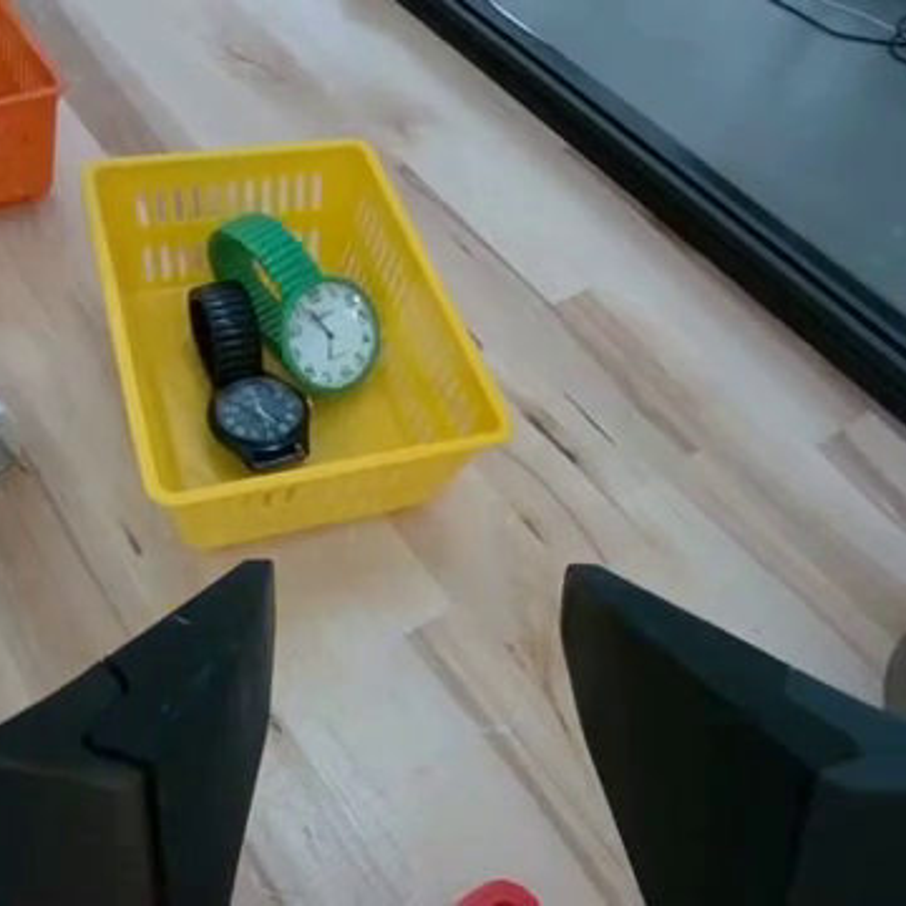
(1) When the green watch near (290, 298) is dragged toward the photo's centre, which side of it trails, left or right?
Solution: Left.
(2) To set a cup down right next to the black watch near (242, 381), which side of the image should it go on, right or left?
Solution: Left.
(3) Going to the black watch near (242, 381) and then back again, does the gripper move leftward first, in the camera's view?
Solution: Yes.
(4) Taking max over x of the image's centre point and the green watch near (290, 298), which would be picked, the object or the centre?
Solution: The centre.
